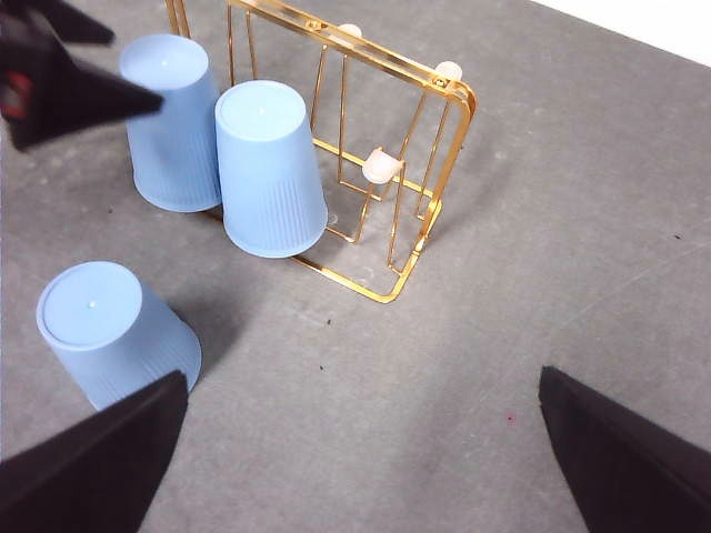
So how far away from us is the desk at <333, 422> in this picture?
About 14.6 inches
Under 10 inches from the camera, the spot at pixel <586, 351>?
No
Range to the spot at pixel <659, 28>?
About 24.6 inches
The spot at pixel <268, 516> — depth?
About 13.2 inches
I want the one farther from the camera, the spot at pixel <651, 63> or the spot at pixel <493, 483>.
The spot at pixel <651, 63>
